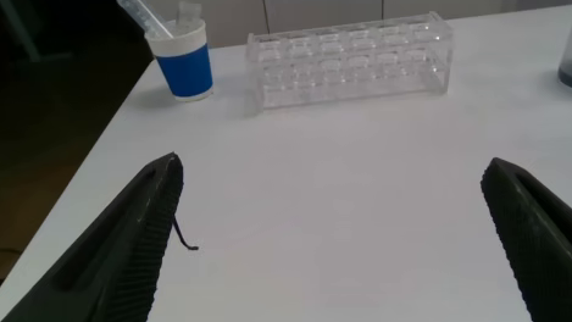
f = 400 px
Point (115,55) — depth in m? Round it. Number only.
3.0
how far away is point (115,55) from point (0,149)
(Unit: m) Round it. Number only.
1.2
Is point (0,149) less than 0.98 m away from where the picture was taken? Return a boolean.
False
What is the depth value of point (65,105) in m? Round it. Number only.
2.5
